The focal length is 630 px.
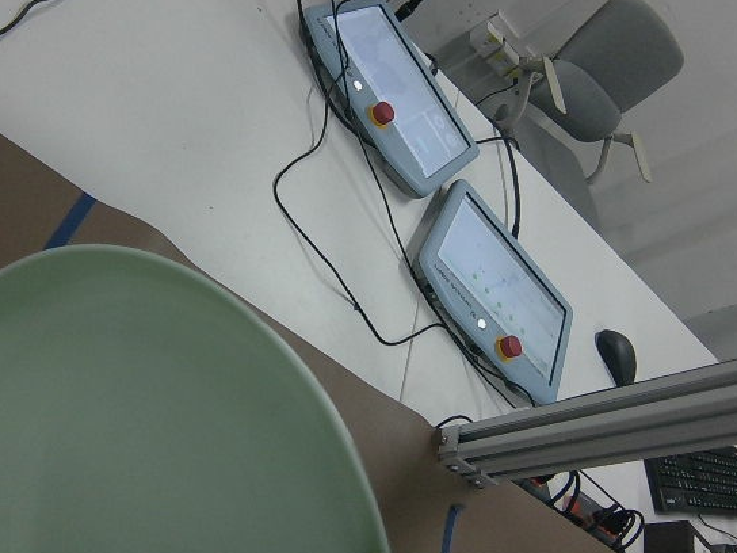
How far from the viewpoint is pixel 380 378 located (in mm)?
729

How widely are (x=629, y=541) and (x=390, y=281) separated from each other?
53.1 centimetres

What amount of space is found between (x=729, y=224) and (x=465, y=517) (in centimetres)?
222.0

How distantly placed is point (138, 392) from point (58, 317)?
1.53 inches

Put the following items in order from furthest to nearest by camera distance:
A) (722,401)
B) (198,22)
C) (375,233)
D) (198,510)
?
1. (375,233)
2. (198,22)
3. (722,401)
4. (198,510)

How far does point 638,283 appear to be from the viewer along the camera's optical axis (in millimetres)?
1384

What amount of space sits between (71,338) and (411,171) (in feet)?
2.24

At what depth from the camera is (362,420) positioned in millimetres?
541

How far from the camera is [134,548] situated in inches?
8.30

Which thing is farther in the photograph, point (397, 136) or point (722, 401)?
point (397, 136)

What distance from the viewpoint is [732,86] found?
7.568 ft

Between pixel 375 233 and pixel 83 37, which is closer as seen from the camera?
pixel 83 37

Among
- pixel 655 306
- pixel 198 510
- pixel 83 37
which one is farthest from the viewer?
pixel 655 306

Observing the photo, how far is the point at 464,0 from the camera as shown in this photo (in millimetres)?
2283

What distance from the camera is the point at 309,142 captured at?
78.5cm

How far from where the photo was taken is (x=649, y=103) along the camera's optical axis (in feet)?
7.98

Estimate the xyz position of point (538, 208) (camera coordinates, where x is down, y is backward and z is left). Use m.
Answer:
(-0.127, -1.172, -0.313)

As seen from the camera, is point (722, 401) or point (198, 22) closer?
point (722, 401)

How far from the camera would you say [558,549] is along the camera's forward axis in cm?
67.1

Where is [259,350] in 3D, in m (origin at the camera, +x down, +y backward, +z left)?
(0.025, -0.209, 0.036)

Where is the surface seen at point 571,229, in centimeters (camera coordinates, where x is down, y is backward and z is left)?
(-9.1, -124.0, -39.4)

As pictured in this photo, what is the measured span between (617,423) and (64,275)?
414 mm

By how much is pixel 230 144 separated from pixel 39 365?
50.8cm
